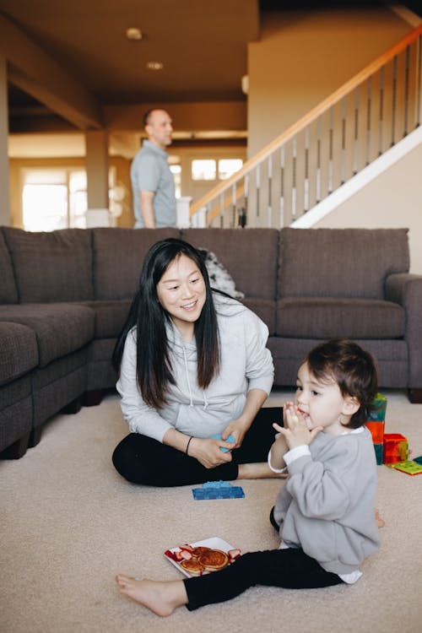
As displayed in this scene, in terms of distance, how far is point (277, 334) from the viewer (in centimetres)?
294

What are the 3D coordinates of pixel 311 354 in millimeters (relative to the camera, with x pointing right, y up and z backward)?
(214, -80, -1171)

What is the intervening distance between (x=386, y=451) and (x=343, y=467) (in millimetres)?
910

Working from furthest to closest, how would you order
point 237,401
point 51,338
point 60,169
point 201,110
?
point 60,169 > point 201,110 > point 51,338 > point 237,401

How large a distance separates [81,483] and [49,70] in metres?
5.85

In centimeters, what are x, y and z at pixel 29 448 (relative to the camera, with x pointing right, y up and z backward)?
(-69, -50, -210)

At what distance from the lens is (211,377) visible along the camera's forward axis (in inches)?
65.0

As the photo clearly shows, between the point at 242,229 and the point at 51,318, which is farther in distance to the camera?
the point at 242,229

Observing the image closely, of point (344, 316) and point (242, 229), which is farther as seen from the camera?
point (242, 229)

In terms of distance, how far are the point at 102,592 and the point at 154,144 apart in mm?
2946

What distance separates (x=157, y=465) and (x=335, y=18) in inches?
230

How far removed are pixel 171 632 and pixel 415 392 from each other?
2099mm

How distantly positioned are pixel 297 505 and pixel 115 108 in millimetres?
8251

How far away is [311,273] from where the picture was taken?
337 cm

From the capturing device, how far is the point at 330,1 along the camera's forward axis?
236 inches

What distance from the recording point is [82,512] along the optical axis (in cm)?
156

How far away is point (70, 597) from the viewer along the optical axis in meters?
1.15

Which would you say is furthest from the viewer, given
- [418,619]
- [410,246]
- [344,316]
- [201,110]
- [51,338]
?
[201,110]

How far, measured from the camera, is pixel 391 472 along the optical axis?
1.86 m

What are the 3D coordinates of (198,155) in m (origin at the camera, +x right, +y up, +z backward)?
(-0.22, 2.90, -9.97)

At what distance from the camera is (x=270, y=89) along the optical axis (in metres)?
6.15

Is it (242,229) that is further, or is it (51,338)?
(242,229)

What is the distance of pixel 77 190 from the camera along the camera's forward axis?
39.0ft
